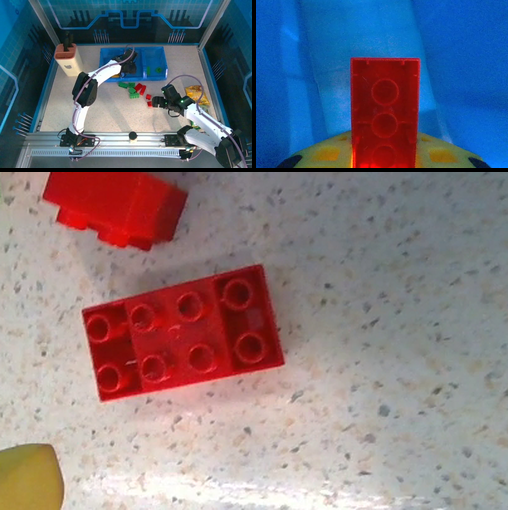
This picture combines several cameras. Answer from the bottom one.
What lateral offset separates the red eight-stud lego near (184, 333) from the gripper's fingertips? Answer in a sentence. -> Lining my fingers up with the red eight-stud lego near (184, 333) takes a sideways move of 1.2 inches left.
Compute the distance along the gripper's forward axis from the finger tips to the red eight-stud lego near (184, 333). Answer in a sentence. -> The axial distance from the jaws to the red eight-stud lego near (184, 333) is 2.4 inches.
